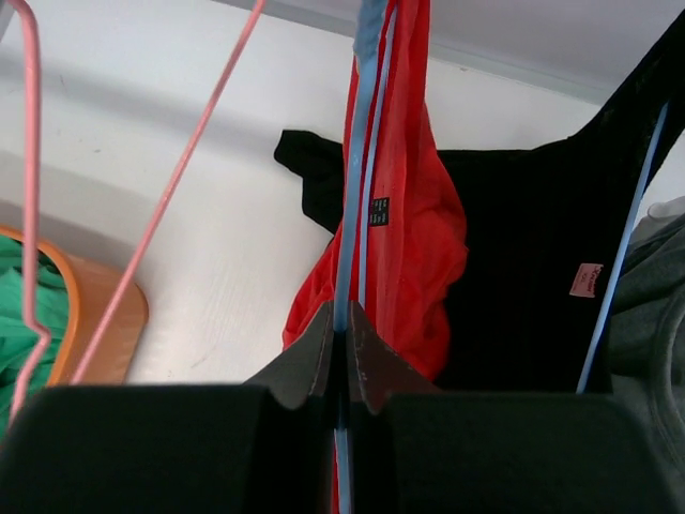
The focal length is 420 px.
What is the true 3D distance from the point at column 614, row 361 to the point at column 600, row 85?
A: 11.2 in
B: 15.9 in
B

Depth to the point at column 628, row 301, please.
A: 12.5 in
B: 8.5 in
A

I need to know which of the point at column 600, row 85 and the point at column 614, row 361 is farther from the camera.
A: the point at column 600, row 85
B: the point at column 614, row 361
A

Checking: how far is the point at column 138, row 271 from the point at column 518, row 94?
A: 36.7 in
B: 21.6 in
B

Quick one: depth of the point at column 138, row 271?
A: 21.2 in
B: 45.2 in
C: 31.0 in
A

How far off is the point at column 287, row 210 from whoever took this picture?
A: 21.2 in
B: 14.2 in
A

